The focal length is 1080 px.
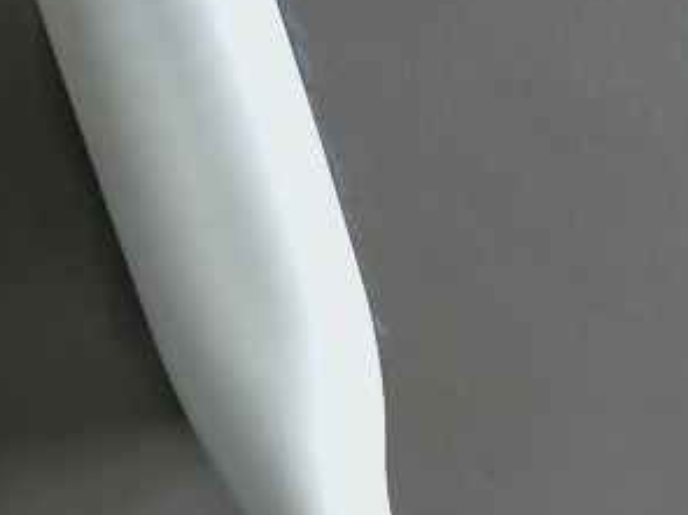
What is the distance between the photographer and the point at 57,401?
0.838 feet

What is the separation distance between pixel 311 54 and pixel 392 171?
0.032 m

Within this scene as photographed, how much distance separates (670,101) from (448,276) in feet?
0.207

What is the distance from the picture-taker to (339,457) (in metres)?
0.193

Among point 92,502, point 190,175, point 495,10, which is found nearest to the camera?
point 190,175

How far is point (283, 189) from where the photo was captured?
7.37 inches

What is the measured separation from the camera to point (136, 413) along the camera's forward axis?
10.07 inches

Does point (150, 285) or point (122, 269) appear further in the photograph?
point (122, 269)

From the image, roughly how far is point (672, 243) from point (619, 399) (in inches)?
1.49

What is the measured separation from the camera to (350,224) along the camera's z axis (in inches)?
9.71

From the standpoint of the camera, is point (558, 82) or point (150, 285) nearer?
point (150, 285)

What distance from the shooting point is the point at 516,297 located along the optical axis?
0.249 meters

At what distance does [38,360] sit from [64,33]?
95 millimetres

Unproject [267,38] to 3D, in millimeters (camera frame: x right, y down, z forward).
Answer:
(-14, -38, 187)

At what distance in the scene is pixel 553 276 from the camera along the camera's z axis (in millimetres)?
248

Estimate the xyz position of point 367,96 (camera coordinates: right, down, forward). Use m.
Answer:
(0.005, -0.036, 0.241)

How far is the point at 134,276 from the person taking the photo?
195 millimetres

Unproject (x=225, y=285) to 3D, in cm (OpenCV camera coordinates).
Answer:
(-2.1, 0.5, 18.8)

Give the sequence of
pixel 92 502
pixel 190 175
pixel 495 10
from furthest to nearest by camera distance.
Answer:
pixel 92 502 → pixel 495 10 → pixel 190 175

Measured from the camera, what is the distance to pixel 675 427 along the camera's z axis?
254 millimetres

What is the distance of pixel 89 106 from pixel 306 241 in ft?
0.148
